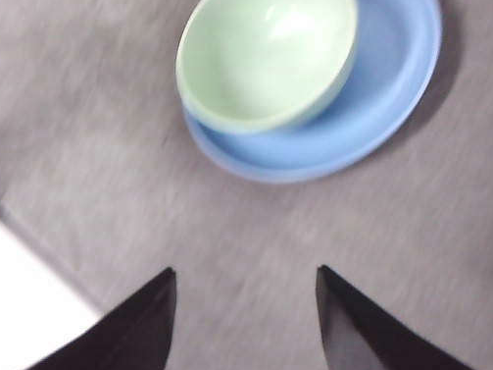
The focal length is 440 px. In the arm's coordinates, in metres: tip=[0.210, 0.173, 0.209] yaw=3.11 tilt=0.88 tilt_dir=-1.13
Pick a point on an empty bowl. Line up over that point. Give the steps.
Empty bowl: pixel (268, 40)
Where the gripper would land: (390, 323)
Offset right in the picture ~ -0.068 m
Offset up in the picture ~ 0.224 m
Picture right, in the arm's axes = (cos(yaw), sin(yaw)) = (cos(3.11), sin(3.11)) = (-1.000, 0.032)
Picture up, in the arm's axes = (-sin(yaw), cos(yaw)) = (-0.032, -1.000)
Move = offset right * picture right + offset up * picture up = -0.068 * (-1.000, 0.032) + 0.224 * (-0.032, -1.000) = (0.061, -0.226) m
Target = tip + move = (0.210, 0.173) + (0.061, -0.226) = (0.271, -0.053) m
Distance to move = sqrt(0.061**2 + (-0.226)**2) = 0.234 m
Lined up before moving (within 0.02 m)? 0.234 >= 0.02, so no
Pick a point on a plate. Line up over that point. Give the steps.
Plate: pixel (392, 69)
Where the gripper would land: (390, 323)
Offset right in the picture ~ 0.024 m
Offset up in the picture ~ 0.172 m
Picture right, in the arm's axes = (cos(yaw), sin(yaw)) = (cos(3.11), sin(3.11)) = (-1.000, 0.032)
Picture up, in the arm's axes = (-sin(yaw), cos(yaw)) = (-0.032, -1.000)
Move = offset right * picture right + offset up * picture up = 0.024 * (-1.000, 0.032) + 0.172 * (-0.032, -1.000) = (-0.030, -0.171) m
Target = tip + move = (0.210, 0.173) + (-0.030, -0.171) = (0.180, 0.002) m
Distance to move = sqrt((-0.030)**2 + (-0.171)**2) = 0.174 m
Lined up before moving (within 0.02 m)? 0.174 >= 0.02, so no
